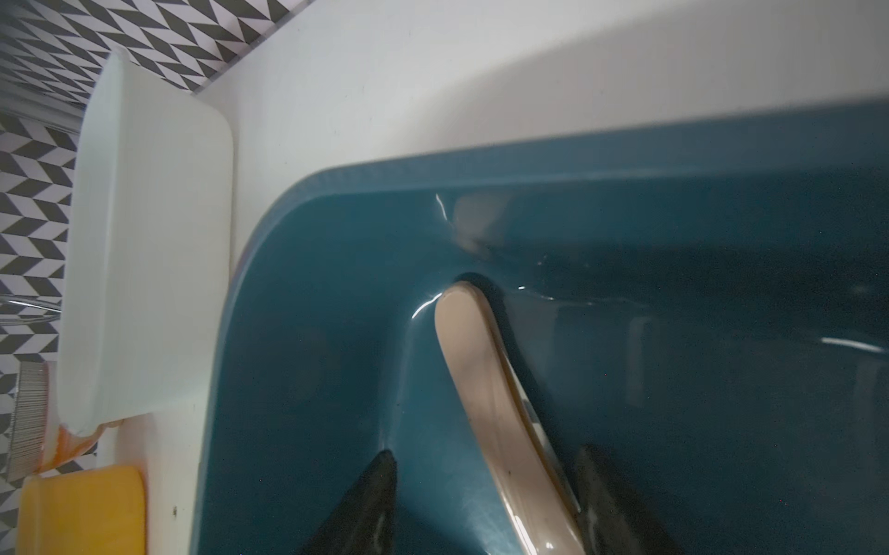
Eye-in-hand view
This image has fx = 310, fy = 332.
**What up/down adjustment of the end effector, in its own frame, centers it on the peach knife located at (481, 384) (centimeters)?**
1.6 cm up.

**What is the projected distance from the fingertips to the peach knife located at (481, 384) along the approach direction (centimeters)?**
1.5 cm from the fingertips.

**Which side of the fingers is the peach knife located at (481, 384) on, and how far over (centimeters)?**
0.3 cm to the right, more or less.

